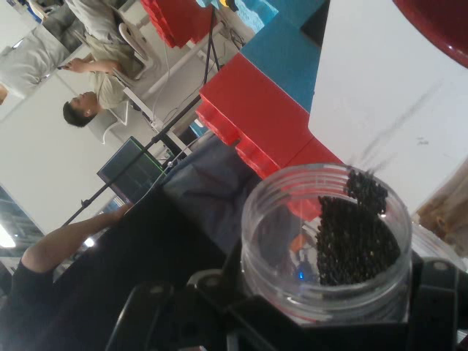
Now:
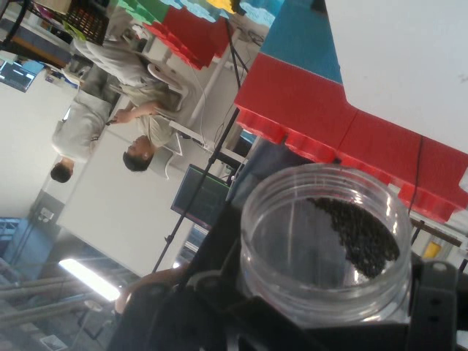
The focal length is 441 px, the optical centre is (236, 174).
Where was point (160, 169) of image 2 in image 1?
[98, 131]
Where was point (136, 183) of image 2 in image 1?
[69, 137]
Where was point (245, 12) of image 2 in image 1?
[237, 9]
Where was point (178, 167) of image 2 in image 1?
[118, 136]
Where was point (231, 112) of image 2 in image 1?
[189, 100]
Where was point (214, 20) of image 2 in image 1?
[204, 5]
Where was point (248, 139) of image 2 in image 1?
[195, 131]
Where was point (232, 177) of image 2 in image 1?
[169, 162]
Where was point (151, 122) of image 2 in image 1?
[105, 81]
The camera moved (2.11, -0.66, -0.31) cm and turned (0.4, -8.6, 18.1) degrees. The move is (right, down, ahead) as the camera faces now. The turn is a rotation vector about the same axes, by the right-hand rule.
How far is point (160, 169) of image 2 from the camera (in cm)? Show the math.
Match in image 1: (98, 131)
Lens distortion: small
With the camera's turn undone = (98, 131) rotated by (-0.4, 8.6, -18.1) degrees = (161, 169)
Shift in x = 161 - 160 = 1 px, too small to triangulate
Estimated depth ≈ 319.4 cm
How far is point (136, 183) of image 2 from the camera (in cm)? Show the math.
Match in image 1: (69, 137)
Lens distortion: small
With the camera's turn undone = (69, 137) rotated by (-0.4, 8.6, -18.1) degrees = (138, 183)
Shift in x = 138 - 136 = 2 px, too small to triangulate
Estimated depth ≈ 321.8 cm
